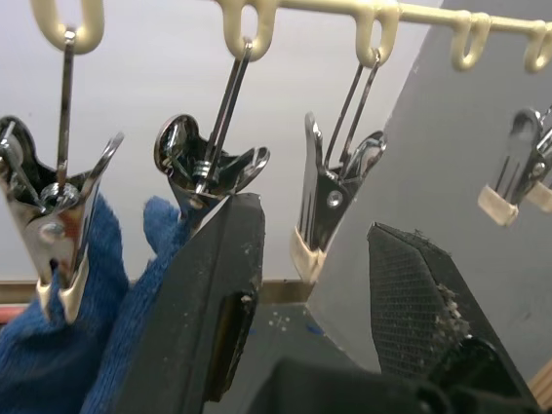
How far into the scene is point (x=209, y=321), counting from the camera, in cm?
6.1cm
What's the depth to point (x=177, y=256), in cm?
7.5cm
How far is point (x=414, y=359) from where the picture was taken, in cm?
7.1cm
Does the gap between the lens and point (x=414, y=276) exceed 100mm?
no
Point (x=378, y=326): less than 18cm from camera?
yes
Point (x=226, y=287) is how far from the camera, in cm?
6.6cm
